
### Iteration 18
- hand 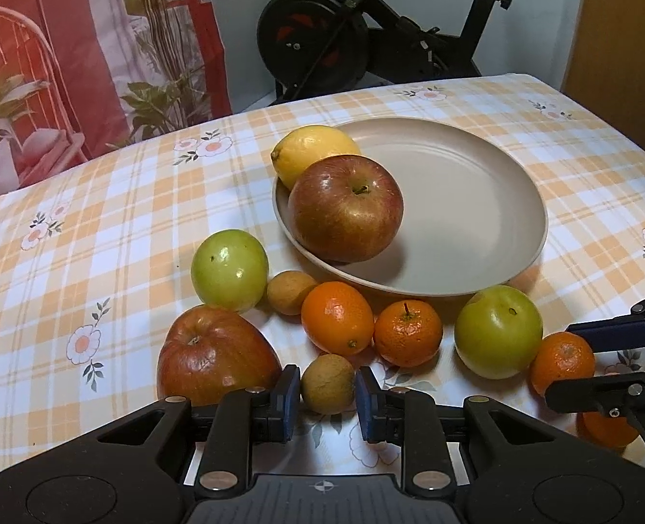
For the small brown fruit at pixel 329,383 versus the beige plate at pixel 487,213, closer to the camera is the small brown fruit.
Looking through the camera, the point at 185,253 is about 25 cm away.
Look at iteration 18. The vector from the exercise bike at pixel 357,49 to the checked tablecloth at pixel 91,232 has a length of 115 cm.
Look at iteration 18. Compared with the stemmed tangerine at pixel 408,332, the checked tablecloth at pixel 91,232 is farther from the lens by 11 cm.

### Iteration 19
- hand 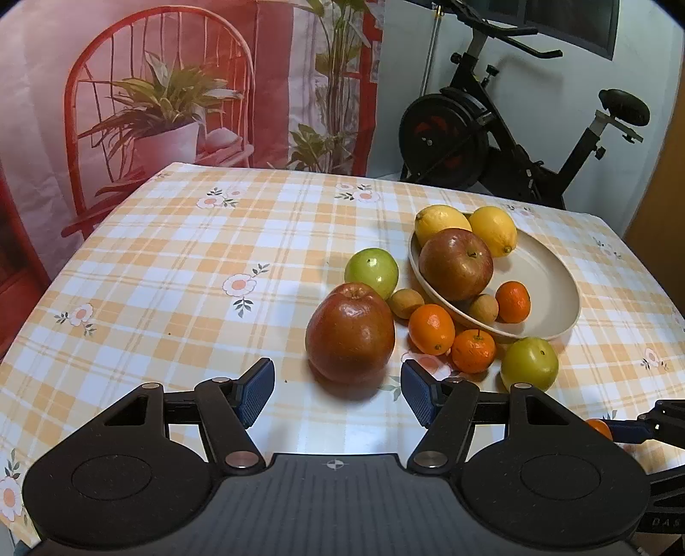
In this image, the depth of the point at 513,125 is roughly 117 cm.

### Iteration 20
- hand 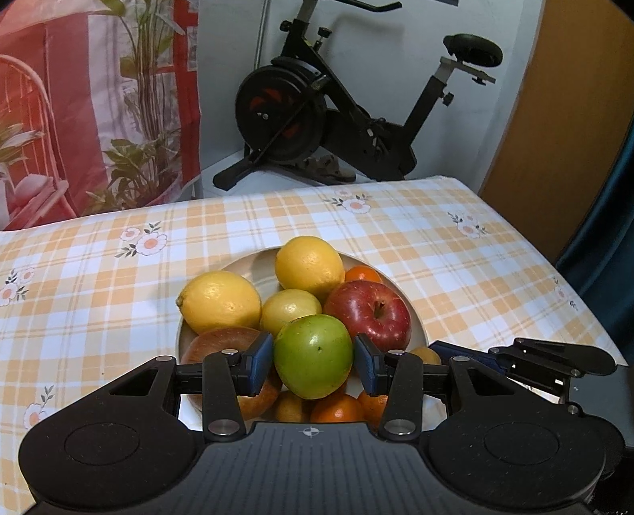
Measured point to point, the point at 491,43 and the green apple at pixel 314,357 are 99 cm apart.
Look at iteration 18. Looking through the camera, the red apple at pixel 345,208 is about 18 cm away.
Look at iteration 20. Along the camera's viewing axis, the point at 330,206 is 39 cm out.
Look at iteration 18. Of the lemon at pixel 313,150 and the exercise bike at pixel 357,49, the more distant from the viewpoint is the exercise bike.
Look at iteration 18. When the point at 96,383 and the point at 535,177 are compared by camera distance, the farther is the point at 535,177.
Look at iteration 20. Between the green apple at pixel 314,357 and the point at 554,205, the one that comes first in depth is the green apple at pixel 314,357.
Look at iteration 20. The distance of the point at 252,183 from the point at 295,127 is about 32 cm.
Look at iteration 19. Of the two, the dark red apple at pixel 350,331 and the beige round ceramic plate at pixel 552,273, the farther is the beige round ceramic plate.
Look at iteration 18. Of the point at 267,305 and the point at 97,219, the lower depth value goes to the point at 267,305.
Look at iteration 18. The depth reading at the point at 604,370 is 17 cm.
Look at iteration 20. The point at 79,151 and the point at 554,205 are 115 cm apart.
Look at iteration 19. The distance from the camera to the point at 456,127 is 114 cm.
